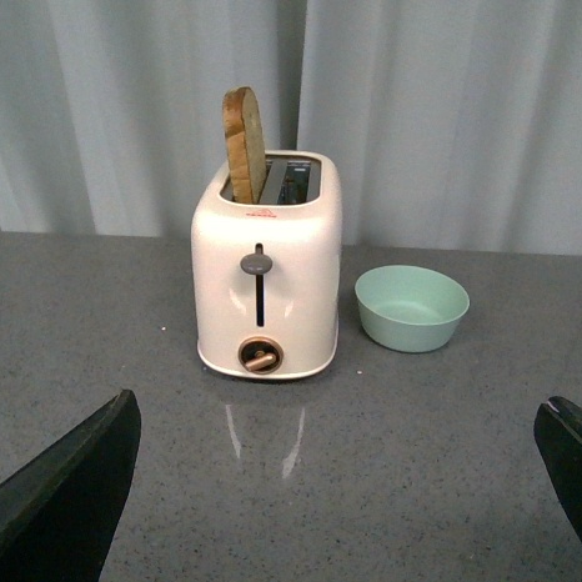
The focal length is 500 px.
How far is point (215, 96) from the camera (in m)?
0.61
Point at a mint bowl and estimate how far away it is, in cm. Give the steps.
Location: (412, 306)
Opposite edges: (359, 308), (467, 308)
Span in the image = 467 - 359 = 108 px
Physical span ≈ 11.4 cm
Depth = focal length · physical span / span in the image = 500 · 11.4 / 108 = 52.8 cm
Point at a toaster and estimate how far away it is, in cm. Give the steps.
Location: (266, 256)
Opposite edges: (192, 265), (339, 265)
Span in the image = 339 - 192 = 147 px
Physical span ≈ 12.1 cm
Depth = focal length · physical span / span in the image = 500 · 12.1 / 147 = 41.2 cm
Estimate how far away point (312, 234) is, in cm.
38.7
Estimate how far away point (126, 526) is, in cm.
34.3
